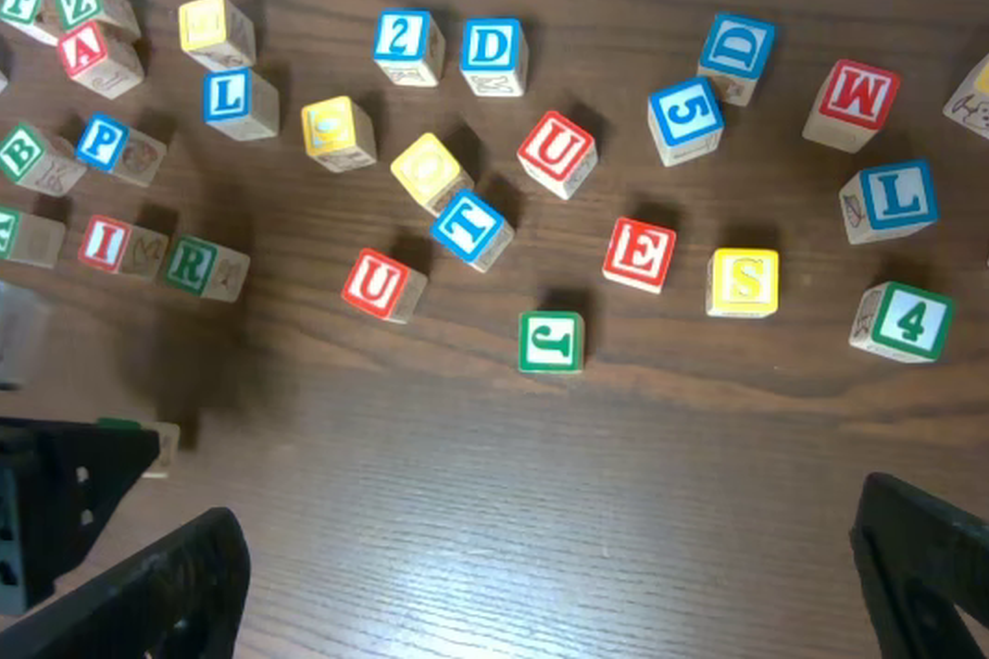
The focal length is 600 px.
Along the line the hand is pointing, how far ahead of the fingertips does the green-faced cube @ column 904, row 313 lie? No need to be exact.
18cm
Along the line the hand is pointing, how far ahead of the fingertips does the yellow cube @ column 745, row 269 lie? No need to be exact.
20cm
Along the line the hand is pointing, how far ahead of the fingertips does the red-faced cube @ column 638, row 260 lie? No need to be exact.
21cm
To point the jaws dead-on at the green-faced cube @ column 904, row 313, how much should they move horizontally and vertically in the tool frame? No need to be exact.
17cm to the right, 4cm down
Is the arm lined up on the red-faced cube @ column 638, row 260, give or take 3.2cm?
No
